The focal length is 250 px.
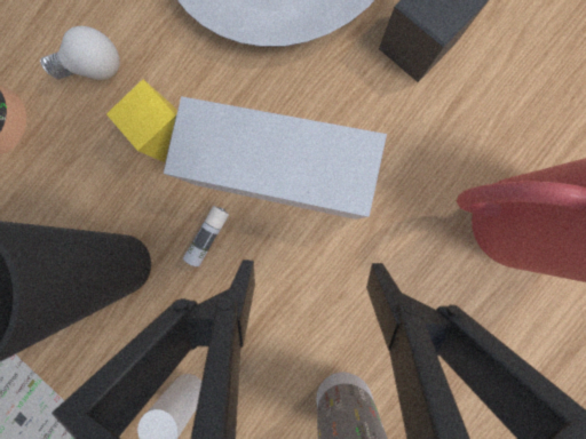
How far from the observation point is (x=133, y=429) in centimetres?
21.4

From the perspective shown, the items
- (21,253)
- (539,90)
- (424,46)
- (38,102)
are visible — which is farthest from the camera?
(38,102)

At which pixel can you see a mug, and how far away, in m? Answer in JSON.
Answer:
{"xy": [533, 224], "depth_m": 0.143}

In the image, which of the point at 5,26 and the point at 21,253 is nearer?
the point at 21,253

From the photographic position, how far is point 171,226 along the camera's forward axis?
0.218 m

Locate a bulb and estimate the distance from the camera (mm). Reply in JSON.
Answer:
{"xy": [84, 55], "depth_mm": 194}

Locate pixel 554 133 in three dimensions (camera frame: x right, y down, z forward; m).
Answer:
(0.204, -0.067, 0.197)

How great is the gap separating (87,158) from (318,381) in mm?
277

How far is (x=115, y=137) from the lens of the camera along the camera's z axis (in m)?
0.225

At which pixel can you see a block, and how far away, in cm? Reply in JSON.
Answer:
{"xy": [276, 158], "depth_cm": 16.4}

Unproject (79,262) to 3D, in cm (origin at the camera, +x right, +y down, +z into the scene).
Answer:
(-12.2, 2.5, 14.4)

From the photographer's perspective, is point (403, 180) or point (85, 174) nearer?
point (403, 180)

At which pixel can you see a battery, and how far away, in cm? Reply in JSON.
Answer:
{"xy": [206, 236], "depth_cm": 20.1}

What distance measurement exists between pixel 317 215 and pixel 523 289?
0.168 m

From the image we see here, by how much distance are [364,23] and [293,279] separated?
0.728ft

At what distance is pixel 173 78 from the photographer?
0.222m

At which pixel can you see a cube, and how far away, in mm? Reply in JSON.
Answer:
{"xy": [145, 120], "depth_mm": 183}

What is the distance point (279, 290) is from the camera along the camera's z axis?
20.9 centimetres

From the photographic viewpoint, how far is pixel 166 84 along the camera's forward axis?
0.731 ft

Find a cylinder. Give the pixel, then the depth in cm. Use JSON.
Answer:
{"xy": [171, 409], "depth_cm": 17.3}

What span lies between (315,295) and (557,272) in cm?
15.1

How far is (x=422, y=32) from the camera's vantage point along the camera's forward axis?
6.59 inches

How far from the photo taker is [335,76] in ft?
0.694
